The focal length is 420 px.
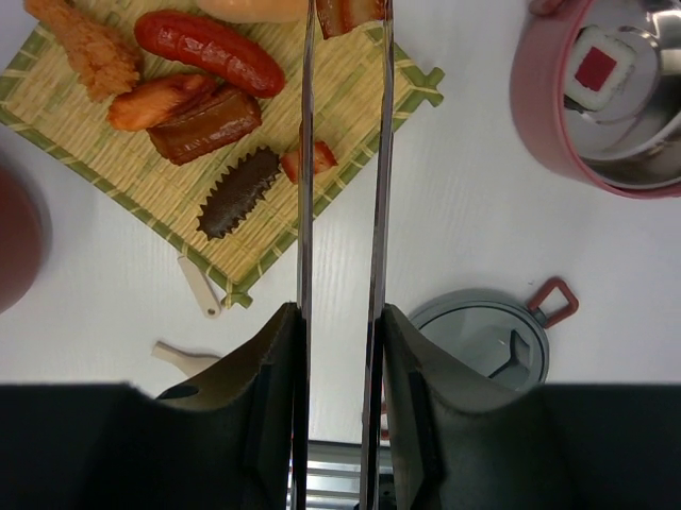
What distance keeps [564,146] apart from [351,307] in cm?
19.5

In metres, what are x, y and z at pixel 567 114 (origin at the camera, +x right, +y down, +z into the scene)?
(0.161, -0.105, 0.297)

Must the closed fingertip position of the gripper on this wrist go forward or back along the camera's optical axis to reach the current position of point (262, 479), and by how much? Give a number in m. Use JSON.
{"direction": "back", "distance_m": 0.078}

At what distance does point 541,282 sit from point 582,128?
12.5cm

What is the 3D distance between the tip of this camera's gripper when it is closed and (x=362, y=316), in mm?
206

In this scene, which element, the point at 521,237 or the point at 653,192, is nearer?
the point at 653,192

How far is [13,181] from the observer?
0.29m

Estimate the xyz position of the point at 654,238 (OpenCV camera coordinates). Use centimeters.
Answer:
(25.4, -1.7, 33.7)

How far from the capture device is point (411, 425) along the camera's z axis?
0.241ft

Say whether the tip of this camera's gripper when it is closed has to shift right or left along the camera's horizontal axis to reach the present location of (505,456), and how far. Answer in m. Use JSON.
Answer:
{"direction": "right", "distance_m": 0.017}

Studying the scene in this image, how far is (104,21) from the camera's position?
0.26 meters

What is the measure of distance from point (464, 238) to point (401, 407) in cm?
26.1

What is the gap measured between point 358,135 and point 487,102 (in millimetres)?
96

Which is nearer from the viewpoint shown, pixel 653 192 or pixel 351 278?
pixel 653 192

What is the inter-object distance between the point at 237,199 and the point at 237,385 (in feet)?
0.72

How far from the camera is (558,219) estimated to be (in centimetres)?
32.8

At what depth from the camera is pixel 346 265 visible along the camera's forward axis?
1.099 feet

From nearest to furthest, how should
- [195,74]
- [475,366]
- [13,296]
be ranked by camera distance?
[195,74]
[13,296]
[475,366]

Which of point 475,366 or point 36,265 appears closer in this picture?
point 36,265

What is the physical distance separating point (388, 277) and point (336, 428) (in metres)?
0.16

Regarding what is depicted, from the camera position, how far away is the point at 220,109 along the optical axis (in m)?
0.27

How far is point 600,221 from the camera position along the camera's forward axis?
0.33m

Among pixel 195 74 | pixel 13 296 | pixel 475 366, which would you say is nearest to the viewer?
pixel 195 74

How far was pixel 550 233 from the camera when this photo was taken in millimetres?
332

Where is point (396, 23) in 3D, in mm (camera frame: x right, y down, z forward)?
(34, -156, 273)

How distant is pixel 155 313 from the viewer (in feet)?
1.13

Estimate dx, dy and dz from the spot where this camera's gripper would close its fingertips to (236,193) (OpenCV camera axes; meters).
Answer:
(-0.071, -0.064, 0.132)
